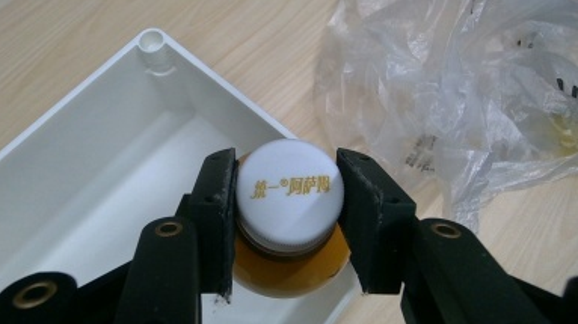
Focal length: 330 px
Q1. The bottle at <292, 249> — how wide is it in reality? Round it.
A1. approx. 1 inch

